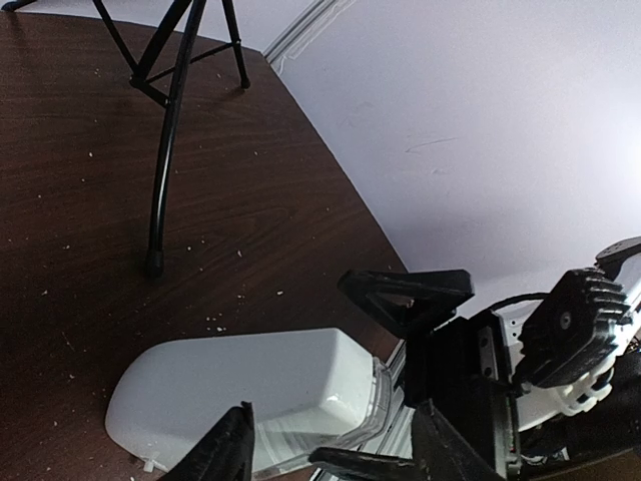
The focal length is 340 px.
Operator: Find the depth of the spot at pixel (521, 75).
[A] 138 centimetres
[B] 54 centimetres
[C] 34 centimetres
[D] 86 centimetres
Robot: B
Operator: What's the range from the camera to the spot at pixel (400, 429)?
[A] 13 centimetres
[B] 24 centimetres
[C] 44 centimetres
[D] 7 centimetres
Robot: C
Operator: I'd like the distance from the camera to the spot at pixel (349, 14).
[A] 66 centimetres
[B] 46 centimetres
Robot: A
Operator: Is the spot at pixel (526, 42) farther from the camera than the spot at pixel (278, 370)?
[A] Yes
[B] No
Robot: A
